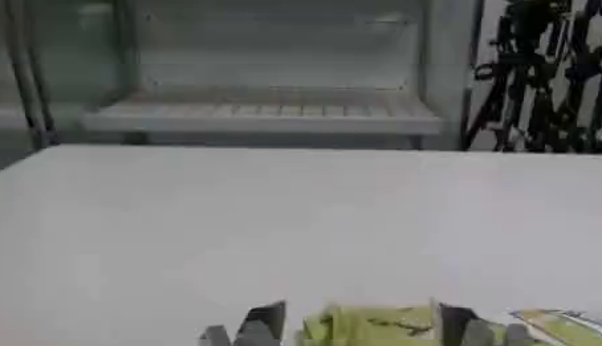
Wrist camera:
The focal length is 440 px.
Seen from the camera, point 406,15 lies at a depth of 1.34 metres.
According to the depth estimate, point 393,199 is 0.49 metres from the camera.
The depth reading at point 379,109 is 1.20 metres.
